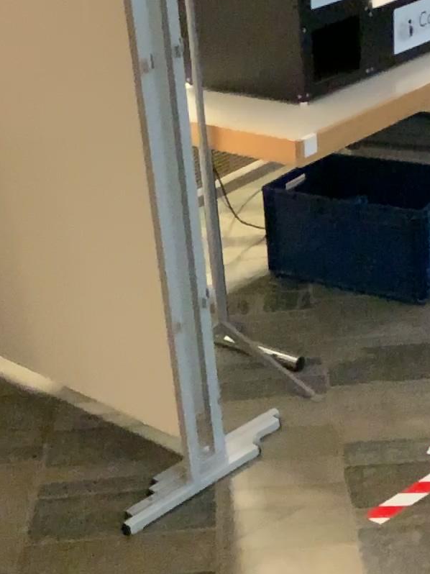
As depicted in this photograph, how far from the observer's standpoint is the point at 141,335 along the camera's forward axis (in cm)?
267

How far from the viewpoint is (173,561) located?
253 cm

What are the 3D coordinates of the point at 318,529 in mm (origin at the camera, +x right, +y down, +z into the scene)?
(234, 544, 2588)

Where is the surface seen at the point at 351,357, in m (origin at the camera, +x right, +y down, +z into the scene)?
(0.39, 0.20, 3.30)

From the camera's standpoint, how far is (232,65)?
3.16 m

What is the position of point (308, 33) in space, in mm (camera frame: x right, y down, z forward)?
(252, -686, 3069)

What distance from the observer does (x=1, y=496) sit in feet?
9.27

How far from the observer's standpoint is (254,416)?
2999 mm

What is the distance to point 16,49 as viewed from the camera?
8.56 ft

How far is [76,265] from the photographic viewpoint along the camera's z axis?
109 inches

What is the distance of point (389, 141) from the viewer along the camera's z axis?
13.1 ft

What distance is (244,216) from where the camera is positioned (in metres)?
3.81
